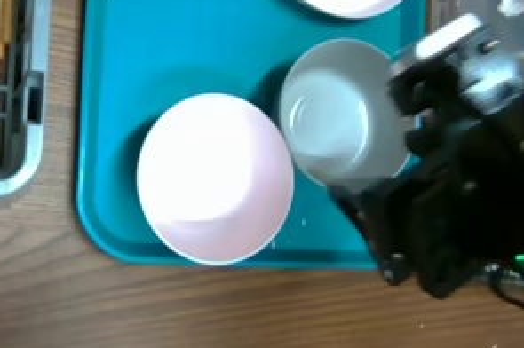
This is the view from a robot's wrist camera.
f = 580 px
Query: is the bowl at column 214, row 160 over 2.4 inches wide
Yes or no?
Result: Yes.
Query: Tell me how far into the scene the bowl at column 214, row 160 sits, measured from the camera. Give it in inches.
Result: 17.1 inches.
